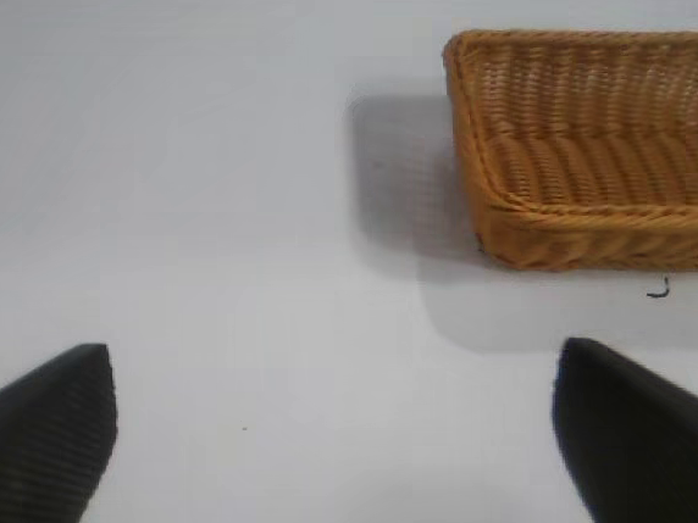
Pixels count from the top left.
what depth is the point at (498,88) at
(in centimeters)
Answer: ~49.9 centimeters
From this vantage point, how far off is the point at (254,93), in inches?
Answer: ~22.0 inches
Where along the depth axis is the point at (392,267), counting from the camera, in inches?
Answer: ~17.9 inches
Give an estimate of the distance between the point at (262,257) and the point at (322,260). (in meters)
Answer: ~0.043 meters
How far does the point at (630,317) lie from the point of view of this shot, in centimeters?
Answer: ~43.9 centimeters
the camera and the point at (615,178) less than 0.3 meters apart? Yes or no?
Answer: No
